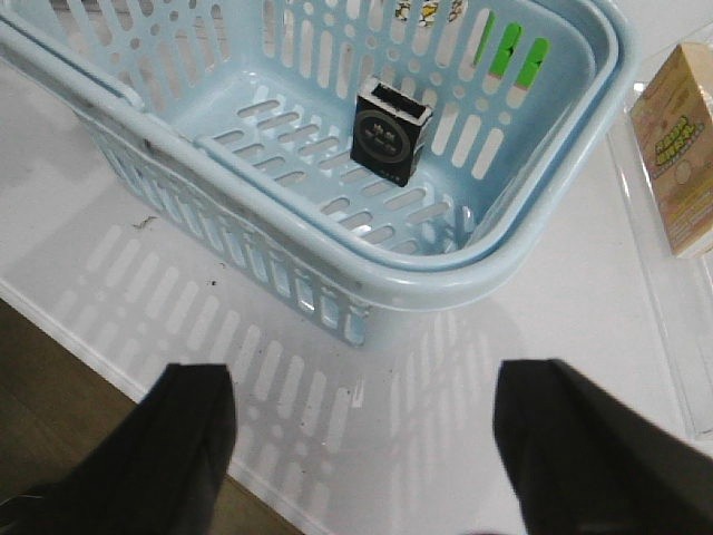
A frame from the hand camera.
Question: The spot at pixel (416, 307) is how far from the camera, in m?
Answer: 0.220 m

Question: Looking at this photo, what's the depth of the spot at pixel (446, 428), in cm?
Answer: 36.9 cm

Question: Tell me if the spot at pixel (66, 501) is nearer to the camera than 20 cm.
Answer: yep

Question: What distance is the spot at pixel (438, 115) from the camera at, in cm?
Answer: 41.5 cm

